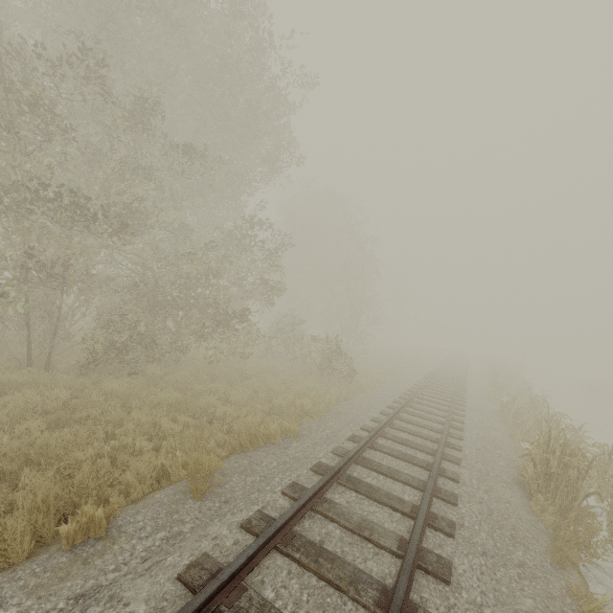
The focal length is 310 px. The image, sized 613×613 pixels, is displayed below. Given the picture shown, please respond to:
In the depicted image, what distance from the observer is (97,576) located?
10.6 feet

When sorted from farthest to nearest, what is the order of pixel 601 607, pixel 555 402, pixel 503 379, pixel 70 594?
pixel 555 402 → pixel 503 379 → pixel 601 607 → pixel 70 594

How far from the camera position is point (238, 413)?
8.45 m

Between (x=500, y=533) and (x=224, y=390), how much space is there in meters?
8.55

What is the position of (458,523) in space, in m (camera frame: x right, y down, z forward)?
(2.48, 3.54, 5.01)

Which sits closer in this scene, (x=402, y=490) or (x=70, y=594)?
(x=70, y=594)

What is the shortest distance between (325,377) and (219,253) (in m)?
7.85

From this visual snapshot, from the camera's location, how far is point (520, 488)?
6973 millimetres

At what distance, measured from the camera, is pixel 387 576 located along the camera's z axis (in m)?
3.71

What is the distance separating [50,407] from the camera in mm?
7219

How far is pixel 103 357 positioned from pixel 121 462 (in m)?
6.44

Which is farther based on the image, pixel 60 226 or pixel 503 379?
pixel 503 379

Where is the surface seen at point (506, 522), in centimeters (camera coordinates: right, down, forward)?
(361, 390, 554)

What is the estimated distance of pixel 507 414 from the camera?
13477mm

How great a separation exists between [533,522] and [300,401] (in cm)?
642

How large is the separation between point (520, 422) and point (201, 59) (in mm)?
18996

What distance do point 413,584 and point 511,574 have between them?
1.80 meters

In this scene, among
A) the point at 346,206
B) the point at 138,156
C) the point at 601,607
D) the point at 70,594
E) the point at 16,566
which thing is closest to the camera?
the point at 70,594

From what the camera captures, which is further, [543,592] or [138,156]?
[138,156]

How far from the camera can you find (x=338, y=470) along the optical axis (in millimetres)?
5609

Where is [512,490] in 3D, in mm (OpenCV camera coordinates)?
(4575, 4086, 6793)

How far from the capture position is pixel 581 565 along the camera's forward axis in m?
5.72
